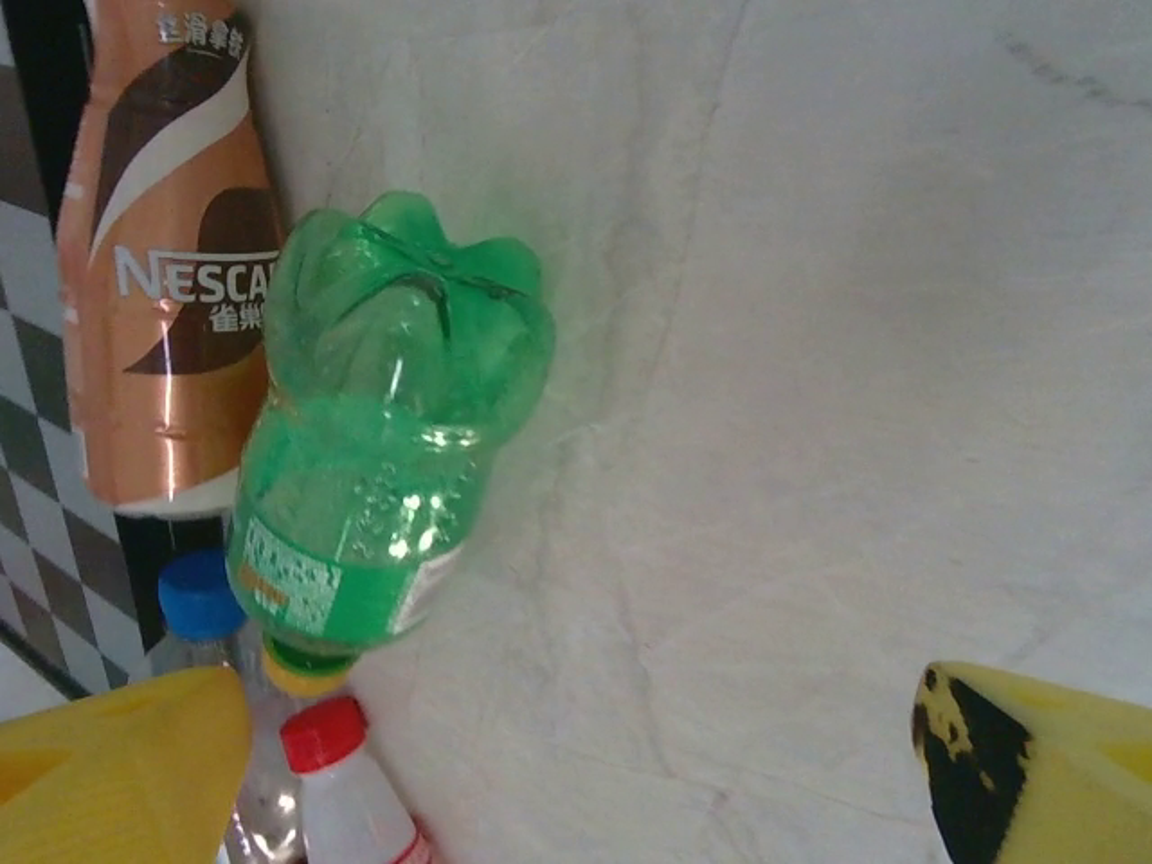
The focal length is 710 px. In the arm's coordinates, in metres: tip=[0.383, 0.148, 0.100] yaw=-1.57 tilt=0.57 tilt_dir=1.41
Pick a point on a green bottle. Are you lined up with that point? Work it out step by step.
Green bottle: at (387, 452)
Spot straight below the gripper: (777, 473)
Gap right in the picture ~ -0.069 m
Gap up in the picture ~ 0.009 m
Picture right, in the arm's axes = (cos(yaw), sin(yaw)) = (cos(-1.57), sin(-1.57)) = (0.001, -1.000)
Picture up, in the arm's axes = (-sin(yaw), cos(yaw)) = (1.000, 0.001)
Move = gap right * picture right + gap up * picture up = -0.069 * (0.001, -1.000) + 0.009 * (1.000, 0.001) = (0.009, 0.069) m
New position = tip + move = (0.383, 0.148) + (0.009, 0.069) = (0.392, 0.217) m
Distance to move = sqrt(0.009**2 + 0.069**2) = 0.070 m
Lined up (within 0.02 m)? 0.070 >= 0.02, so no
